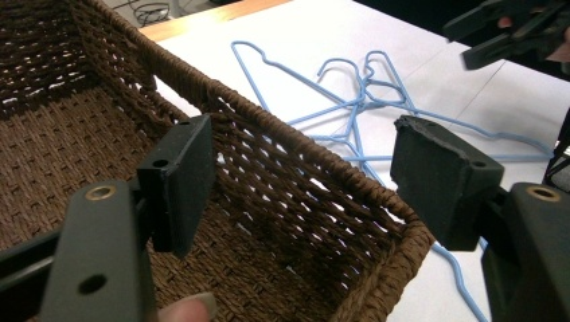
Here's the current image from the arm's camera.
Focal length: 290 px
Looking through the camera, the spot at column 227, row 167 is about 0.209 m away.
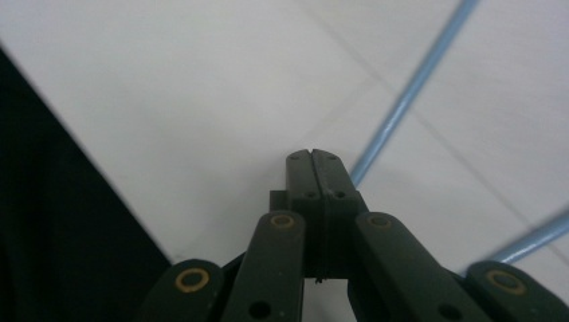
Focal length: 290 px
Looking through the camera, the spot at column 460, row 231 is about 0.104 m away.
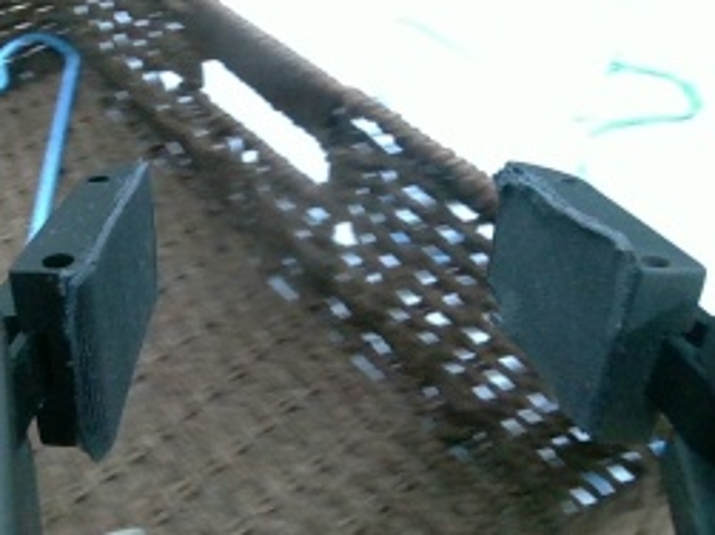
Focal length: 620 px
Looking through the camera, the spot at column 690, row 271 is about 0.083 m away.
